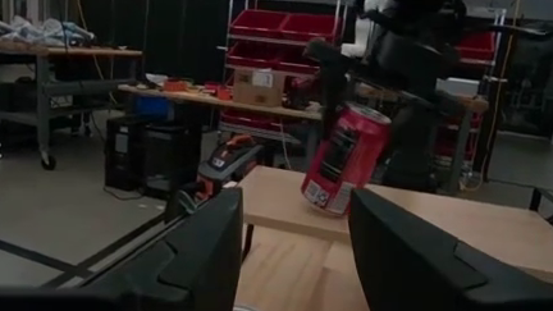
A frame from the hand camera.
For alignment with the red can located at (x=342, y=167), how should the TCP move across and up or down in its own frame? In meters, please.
0.078 m to the right, then 0.132 m down
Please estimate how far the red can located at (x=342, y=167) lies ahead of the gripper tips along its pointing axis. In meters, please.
0.322 m
